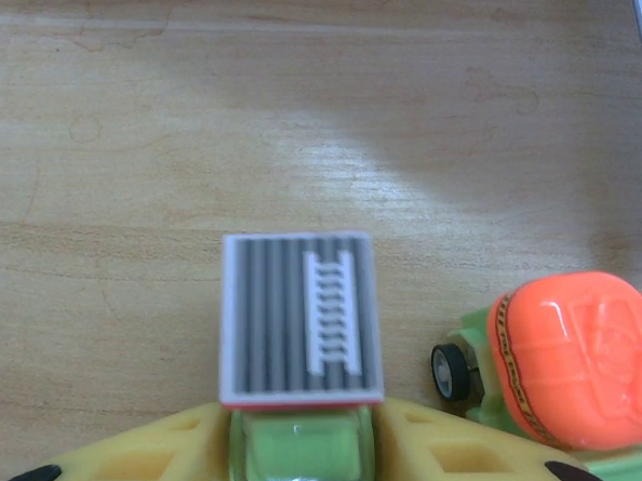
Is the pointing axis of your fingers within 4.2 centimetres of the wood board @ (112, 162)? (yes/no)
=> No
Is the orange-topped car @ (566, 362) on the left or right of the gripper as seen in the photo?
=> Right
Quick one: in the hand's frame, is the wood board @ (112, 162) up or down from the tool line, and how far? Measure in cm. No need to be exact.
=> Up by 5 centimetres
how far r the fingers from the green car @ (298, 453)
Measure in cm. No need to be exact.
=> 2 centimetres
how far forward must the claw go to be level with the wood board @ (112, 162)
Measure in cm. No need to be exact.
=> 5 centimetres
